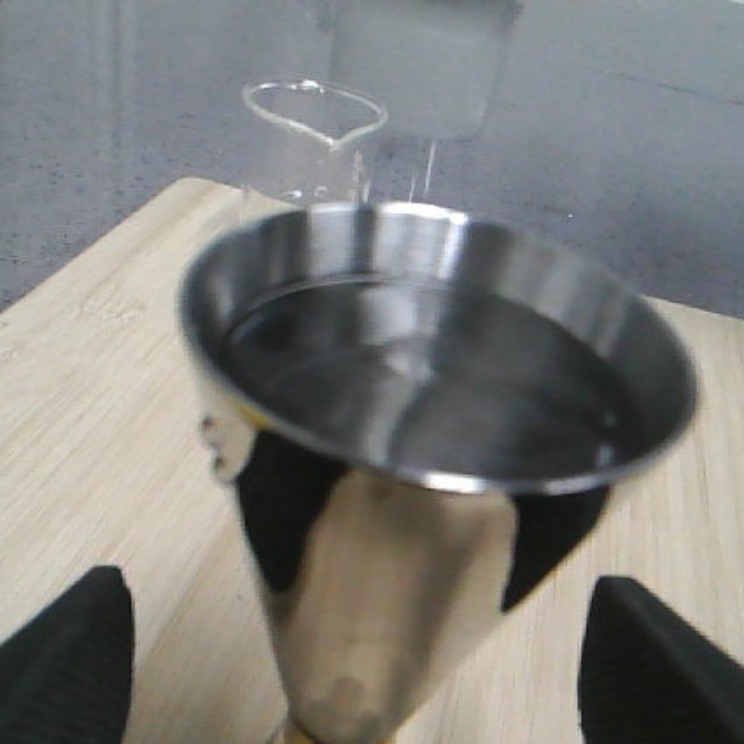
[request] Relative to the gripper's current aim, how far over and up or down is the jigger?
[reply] To face the jigger head-on, the hand should translate 9 mm to the right and 34 mm up.
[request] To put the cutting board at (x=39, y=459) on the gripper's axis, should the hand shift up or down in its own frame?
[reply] In the gripper frame, the vertical direction toward the cutting board at (x=39, y=459) is down.
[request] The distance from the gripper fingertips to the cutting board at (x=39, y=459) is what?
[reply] From the end effector fingertips to the cutting board it is 135 mm.
